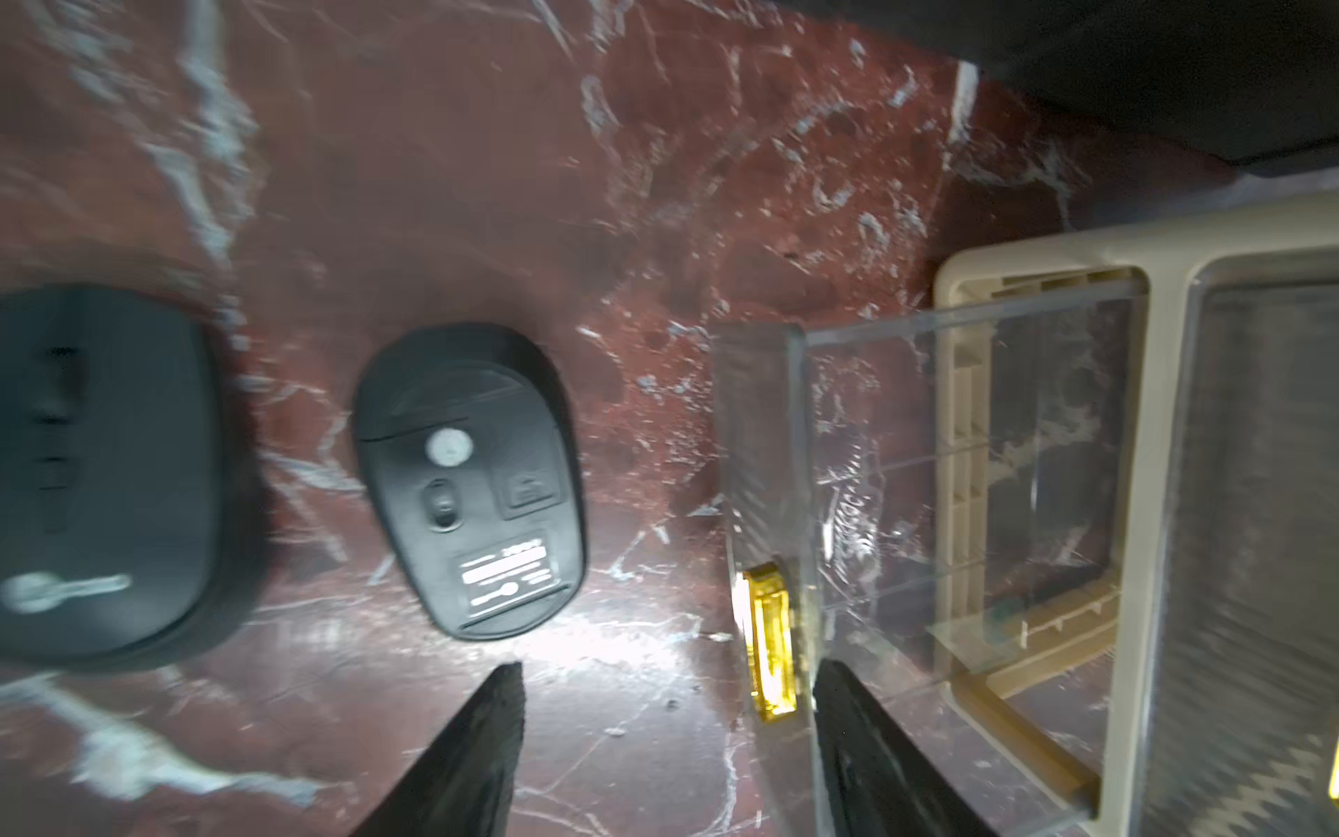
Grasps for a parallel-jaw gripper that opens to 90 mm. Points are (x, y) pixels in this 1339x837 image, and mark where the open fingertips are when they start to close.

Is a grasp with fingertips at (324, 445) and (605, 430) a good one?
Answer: Yes

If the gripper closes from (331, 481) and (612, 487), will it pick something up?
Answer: Yes

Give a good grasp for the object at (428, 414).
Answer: [[349, 502], [605, 456]]

